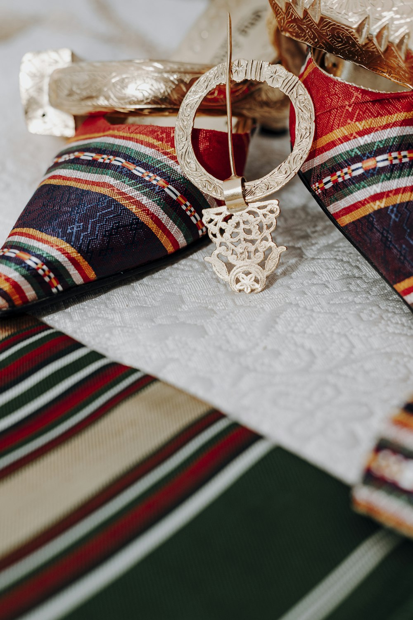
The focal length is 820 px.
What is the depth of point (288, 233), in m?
0.414
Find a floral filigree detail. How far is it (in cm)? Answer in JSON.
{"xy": [243, 245], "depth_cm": 35.7}
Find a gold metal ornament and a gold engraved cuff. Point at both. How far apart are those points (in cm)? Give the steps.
Gold metal ornament: at (242, 195), depth ≈ 35.3 cm
Gold engraved cuff: at (124, 91), depth ≈ 39.1 cm
Gap in the image plane ≈ 7.8 cm
Depth gap = 39.1 − 35.3 = 3.8 cm
Distance = √(gap in the image plane² + depth gap²) = √(7.8² + 3.8²) = 8.7 cm
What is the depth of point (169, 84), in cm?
38.4
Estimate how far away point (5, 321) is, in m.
0.351
